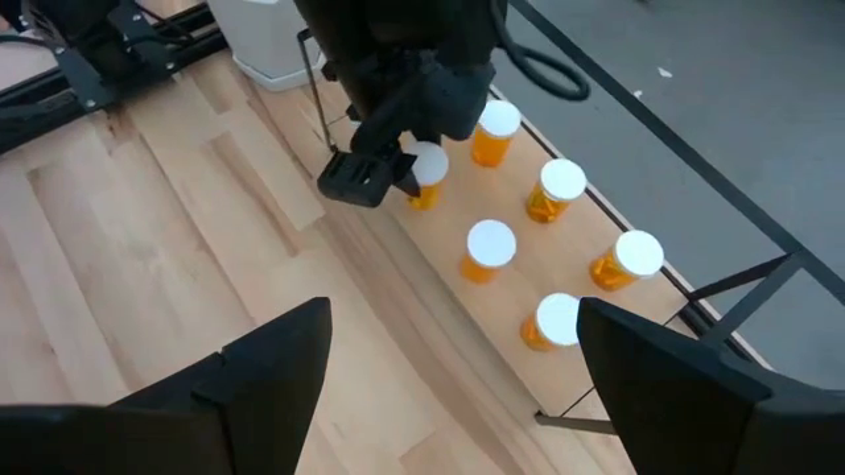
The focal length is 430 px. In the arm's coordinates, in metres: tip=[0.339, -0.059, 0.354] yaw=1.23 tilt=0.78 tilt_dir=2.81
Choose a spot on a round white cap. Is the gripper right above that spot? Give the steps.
Round white cap: at (561, 173)
Where the gripper would land: (430, 402)
Offset right in the image ≈ 0.128 m
Offset up in the image ≈ 0.205 m
Image right, in the arm's axes = (cos(yaw), sin(yaw)) = (cos(1.23), sin(1.23)) = (0.334, 0.942)
Image up, in the arm's axes = (-sin(yaw), cos(yaw)) = (-0.942, 0.334)
Move = offset right × image right + offset up × image up = 0.128 × (0.334, 0.942) + 0.205 × (-0.942, 0.334) = (-0.150, 0.189) m
New position = tip + move = (0.339, -0.059) + (-0.150, 0.189) = (0.189, 0.130) m
Length of the move = √((-0.150)² + 0.189²) = 0.241 m
Lined up (within 0.02 m)? 0.241 ≥ 0.02, so no
